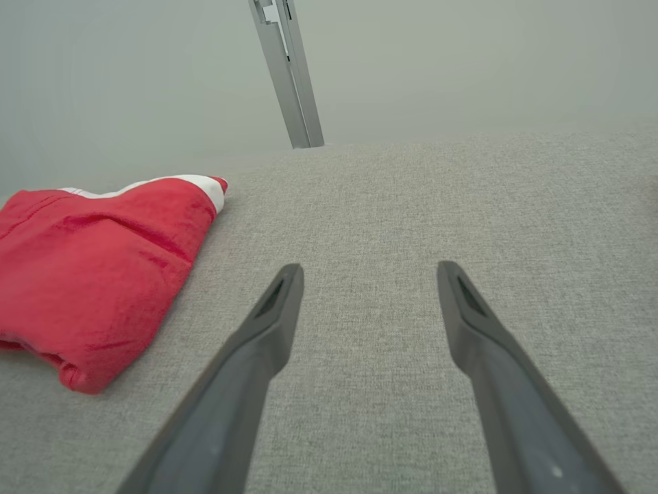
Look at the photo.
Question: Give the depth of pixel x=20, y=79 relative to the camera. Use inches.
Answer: Maybe 29.5 inches.

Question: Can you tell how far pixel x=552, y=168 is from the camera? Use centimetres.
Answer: Somewhere near 26.2 centimetres.

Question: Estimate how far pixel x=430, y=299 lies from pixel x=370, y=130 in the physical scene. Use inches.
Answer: Straight line: 21.9 inches.

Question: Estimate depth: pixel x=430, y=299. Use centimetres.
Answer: Roughly 18.7 centimetres from the viewpoint.

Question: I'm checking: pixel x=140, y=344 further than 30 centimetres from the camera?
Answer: no

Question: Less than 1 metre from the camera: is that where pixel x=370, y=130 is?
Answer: yes

